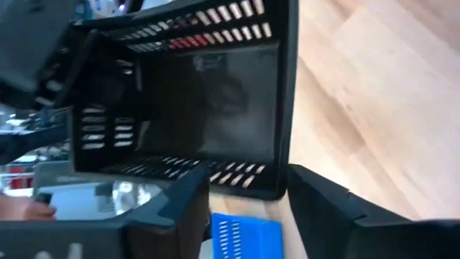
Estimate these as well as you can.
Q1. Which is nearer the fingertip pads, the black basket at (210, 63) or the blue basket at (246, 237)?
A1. black basket

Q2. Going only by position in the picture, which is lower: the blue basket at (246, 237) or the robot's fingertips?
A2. the blue basket at (246, 237)

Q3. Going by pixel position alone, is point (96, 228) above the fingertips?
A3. no

